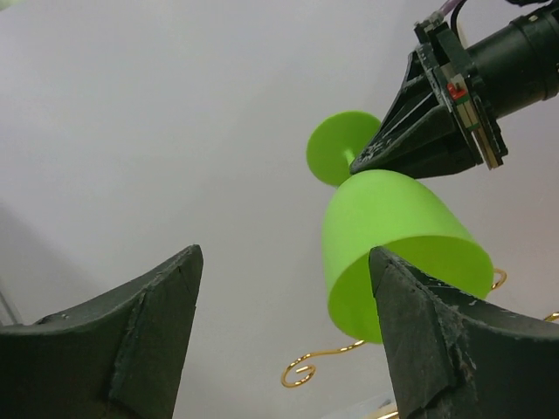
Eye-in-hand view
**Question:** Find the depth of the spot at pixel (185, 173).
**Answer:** 24.3 in.

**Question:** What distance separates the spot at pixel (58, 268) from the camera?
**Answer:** 24.8 in.

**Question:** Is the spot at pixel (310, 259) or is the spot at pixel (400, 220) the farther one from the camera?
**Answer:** The spot at pixel (310, 259).

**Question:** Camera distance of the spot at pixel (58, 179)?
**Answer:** 24.2 in.

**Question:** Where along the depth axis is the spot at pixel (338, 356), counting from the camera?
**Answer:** 25.3 in.

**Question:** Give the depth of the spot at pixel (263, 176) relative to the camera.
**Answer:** 24.3 in.

